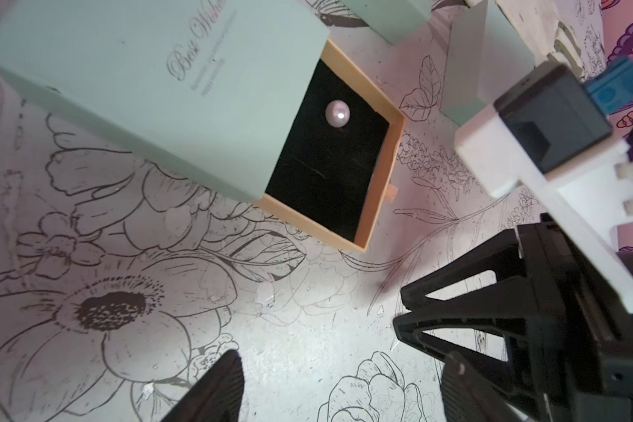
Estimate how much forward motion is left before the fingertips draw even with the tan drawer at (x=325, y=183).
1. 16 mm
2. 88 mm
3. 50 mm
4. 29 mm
2
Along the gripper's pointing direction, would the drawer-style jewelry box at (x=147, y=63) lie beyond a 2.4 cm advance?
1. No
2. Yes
2
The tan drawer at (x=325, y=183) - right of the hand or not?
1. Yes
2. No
2
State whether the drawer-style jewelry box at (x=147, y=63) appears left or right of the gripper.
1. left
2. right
1
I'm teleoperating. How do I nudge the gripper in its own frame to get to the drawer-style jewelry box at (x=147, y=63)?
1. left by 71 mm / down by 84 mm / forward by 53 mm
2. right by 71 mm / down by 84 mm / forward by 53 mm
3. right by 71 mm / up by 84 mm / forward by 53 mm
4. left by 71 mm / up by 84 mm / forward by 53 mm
4
